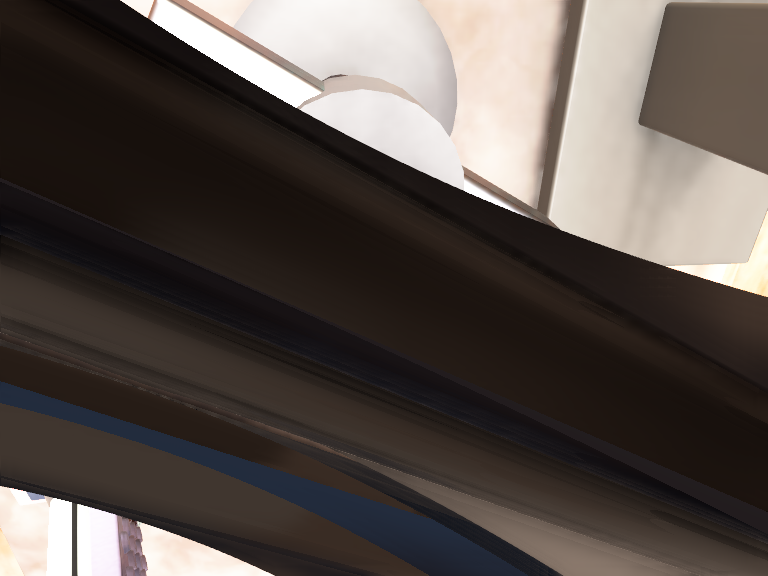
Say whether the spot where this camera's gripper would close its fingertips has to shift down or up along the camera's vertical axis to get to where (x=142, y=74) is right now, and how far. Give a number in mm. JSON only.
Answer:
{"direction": "up", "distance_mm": 15}

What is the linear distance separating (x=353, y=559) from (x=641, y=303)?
1.7 cm

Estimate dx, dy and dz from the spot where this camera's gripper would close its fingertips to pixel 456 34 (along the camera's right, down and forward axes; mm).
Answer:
(44, -123, 104)

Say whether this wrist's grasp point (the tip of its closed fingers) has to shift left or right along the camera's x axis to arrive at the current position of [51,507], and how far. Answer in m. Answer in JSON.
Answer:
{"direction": "left", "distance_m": 0.042}

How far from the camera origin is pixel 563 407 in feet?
0.09

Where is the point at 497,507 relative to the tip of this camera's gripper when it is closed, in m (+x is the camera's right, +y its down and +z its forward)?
(0.015, 0.001, -0.118)

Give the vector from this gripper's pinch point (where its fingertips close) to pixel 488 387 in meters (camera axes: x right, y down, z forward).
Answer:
(0.016, -0.002, -0.113)

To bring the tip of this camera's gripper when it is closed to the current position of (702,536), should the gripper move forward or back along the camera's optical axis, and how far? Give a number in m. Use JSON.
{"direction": "back", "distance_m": 0.107}

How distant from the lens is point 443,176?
132 mm

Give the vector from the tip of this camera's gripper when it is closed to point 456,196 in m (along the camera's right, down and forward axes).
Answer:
(0.013, -0.011, -0.119)

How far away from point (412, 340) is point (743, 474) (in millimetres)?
25

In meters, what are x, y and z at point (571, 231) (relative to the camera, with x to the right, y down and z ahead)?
(0.095, -0.029, 0.269)

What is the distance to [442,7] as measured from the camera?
237 millimetres

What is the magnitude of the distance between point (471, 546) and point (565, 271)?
0.50 inches

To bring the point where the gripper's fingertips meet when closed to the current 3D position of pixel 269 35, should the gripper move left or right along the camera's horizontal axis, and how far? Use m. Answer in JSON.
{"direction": "left", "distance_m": 0.039}

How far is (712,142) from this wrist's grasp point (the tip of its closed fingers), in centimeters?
15.8

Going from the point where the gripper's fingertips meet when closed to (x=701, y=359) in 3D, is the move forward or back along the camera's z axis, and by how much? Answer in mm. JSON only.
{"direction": "back", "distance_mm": 110}

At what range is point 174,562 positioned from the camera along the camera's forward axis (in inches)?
15.48

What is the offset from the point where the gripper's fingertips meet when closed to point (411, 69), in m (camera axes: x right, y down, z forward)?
(0.023, -0.107, 0.102)

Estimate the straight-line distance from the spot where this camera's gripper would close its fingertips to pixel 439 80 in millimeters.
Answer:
153
